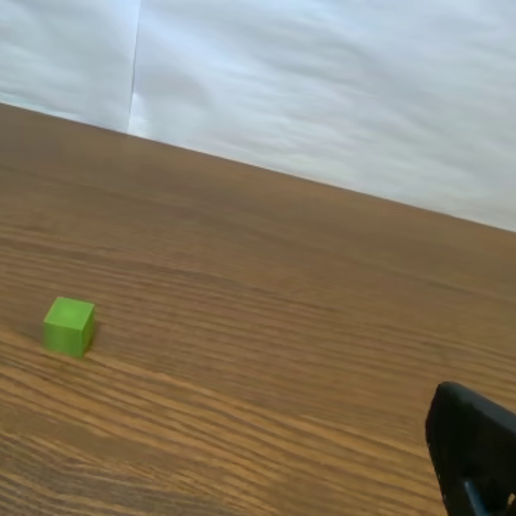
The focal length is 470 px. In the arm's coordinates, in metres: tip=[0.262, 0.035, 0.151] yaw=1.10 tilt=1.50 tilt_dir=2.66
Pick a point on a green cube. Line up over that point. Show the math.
Green cube: at (72, 314)
Where the gripper would land: below the image
Offset right in the image ≈ -0.066 m
Offset up in the image ≈ 0.178 m
Image right, in the arm's axes = (cos(yaw), sin(yaw)) = (cos(1.10), sin(1.10)) = (0.454, 0.891)
Image up, in the arm's axes = (-sin(yaw), cos(yaw)) = (-0.891, 0.454)
Move = offset right × image right + offset up × image up = -0.066 × (0.454, 0.891) + 0.178 × (-0.891, 0.454) = (-0.189, 0.022) m
Target = tip + move = (0.262, 0.035) + (-0.189, 0.022) = (0.073, 0.057) m
Distance to move = √((-0.189)² + 0.022²) = 0.190 m
Lined up before the move (within 0.02 m)? 0.190 ≥ 0.02, so no
